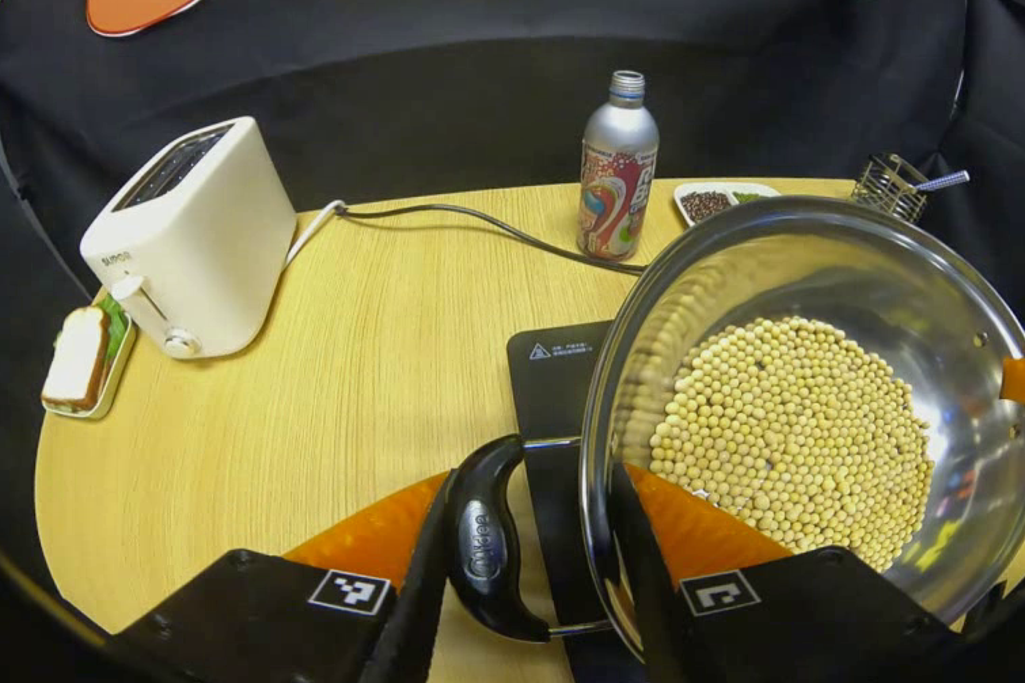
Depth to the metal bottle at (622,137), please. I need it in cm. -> 28.6
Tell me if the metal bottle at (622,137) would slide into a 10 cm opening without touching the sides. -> Yes
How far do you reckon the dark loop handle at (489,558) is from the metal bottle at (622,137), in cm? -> 28.8
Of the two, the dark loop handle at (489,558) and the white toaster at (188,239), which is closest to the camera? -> dark loop handle
